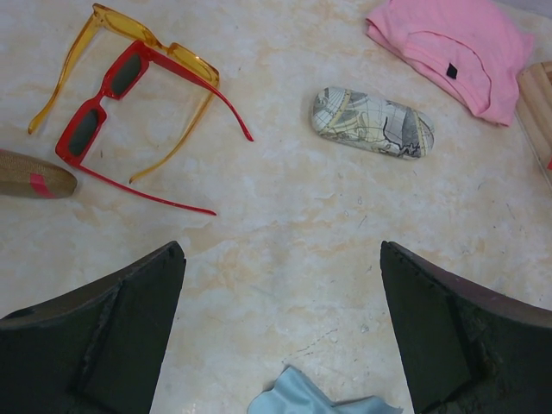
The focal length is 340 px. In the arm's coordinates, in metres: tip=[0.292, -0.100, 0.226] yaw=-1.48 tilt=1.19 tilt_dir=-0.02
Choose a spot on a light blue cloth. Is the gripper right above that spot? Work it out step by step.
Light blue cloth: at (294, 394)
Where the gripper would land: (232, 286)
Gap right in the image ≈ 0.064 m
Gap up in the image ≈ -0.103 m
Image right, in the arm's axes = (cos(yaw), sin(yaw)) = (cos(-1.48), sin(-1.48)) = (0.091, -0.996)
Image up, in the arm's axes = (-sin(yaw), cos(yaw)) = (0.996, 0.091)
Move = gap right * image right + gap up * image up = 0.064 * (0.091, -0.996) + (-0.103) * (0.996, 0.091) = (-0.097, -0.073) m
Target = tip + move = (0.292, -0.100) + (-0.097, -0.073) = (0.195, -0.173) m
Length of the move = sqrt((-0.097)^2 + (-0.073)^2) = 0.121 m
Lined up (within 0.02 m)? 0.121 >= 0.02, so no
